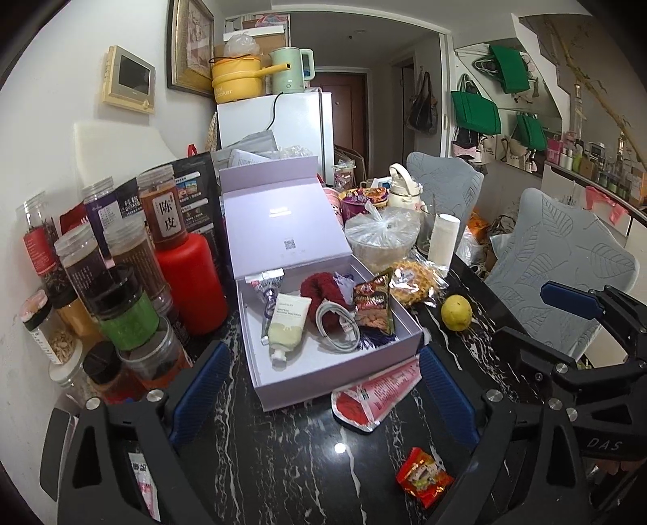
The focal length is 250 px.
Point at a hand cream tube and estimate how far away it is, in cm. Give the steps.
Position in the image: (290, 310)
Endpoints: (269, 324), (301, 333)
Apparent span = sqrt((301 - 269)^2 + (333 - 324)^2) = 33 px
Real span: about 4.9 cm
Depth = focal length * real span / apparent span = 250 * 4.9 / 33 = 37.1 cm
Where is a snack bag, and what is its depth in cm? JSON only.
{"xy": [419, 465], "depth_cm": 17.6}
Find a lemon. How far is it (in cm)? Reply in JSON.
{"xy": [457, 309], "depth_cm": 34.0}
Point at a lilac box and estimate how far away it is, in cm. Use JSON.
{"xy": [282, 221], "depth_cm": 48.1}
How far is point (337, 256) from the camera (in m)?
0.46
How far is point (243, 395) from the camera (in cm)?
28.9
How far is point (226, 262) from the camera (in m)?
0.49
